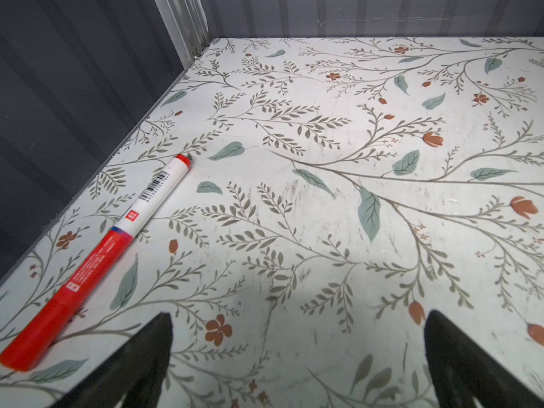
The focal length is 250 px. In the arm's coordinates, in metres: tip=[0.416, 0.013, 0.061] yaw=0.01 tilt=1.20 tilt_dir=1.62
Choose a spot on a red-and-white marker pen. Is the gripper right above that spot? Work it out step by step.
Red-and-white marker pen: pixel (26, 350)
Going straight down, the gripper lands at: (304, 355)
Offset right in the picture: about -0.146 m
Offset up in the picture: about 0.003 m
Picture right, in the arm's axes = (cos(yaw), sin(yaw)) = (cos(0.01), sin(0.01)) = (1.000, 0.010)
Picture up, in the arm's axes = (-sin(yaw), cos(yaw)) = (-0.010, 1.000)
Move = offset right * picture right + offset up * picture up = -0.146 * (1.000, 0.010) + 0.003 * (-0.010, 1.000) = (-0.146, 0.002) m
New position = tip + move = (0.416, 0.013) + (-0.146, 0.002) = (0.270, 0.015) m
Length of the move = sqrt((-0.146)^2 + 0.002^2) = 0.146 m
Lined up (within 0.02 m)? 0.146 >= 0.02, so no
